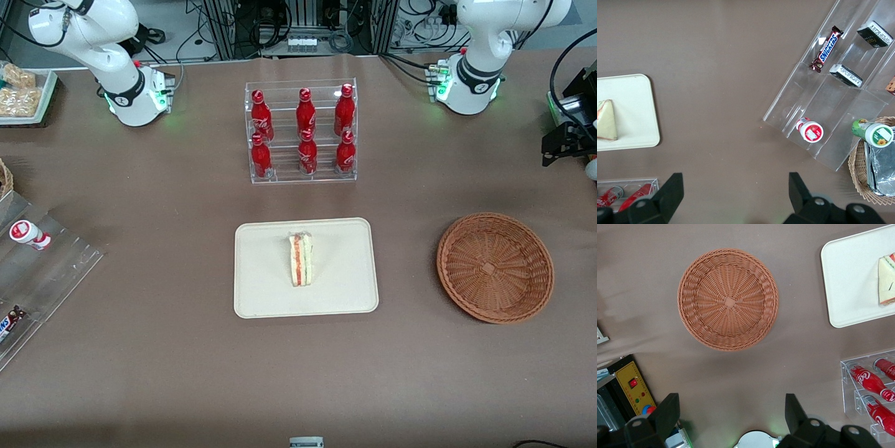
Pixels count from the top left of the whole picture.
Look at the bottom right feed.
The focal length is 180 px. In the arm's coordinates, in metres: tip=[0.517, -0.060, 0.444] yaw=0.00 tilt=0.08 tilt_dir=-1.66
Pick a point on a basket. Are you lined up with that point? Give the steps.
Basket: at (728, 299)
Spot straight below the gripper: (743, 322)
Gap right in the image: about -0.045 m
Gap up in the image: about 0.072 m
Image right, in the arm's axes = (cos(yaw), sin(yaw)) = (cos(0.00), sin(0.00)) = (1.000, 0.000)
Image up, in the arm's axes = (-sin(yaw), cos(yaw)) = (0.000, 1.000)
Move = gap right * image right + gap up * image up = -0.045 * (1.000, 0.000) + 0.072 * (0.000, 1.000) = (-0.045, 0.072) m
Goal = tip + move = (0.517, -0.060) + (-0.045, 0.072) = (0.472, 0.012) m
Length of the move = sqrt((-0.045)^2 + 0.072^2) = 0.085 m
Lined up (within 0.02 m)? 0.085 >= 0.02, so no
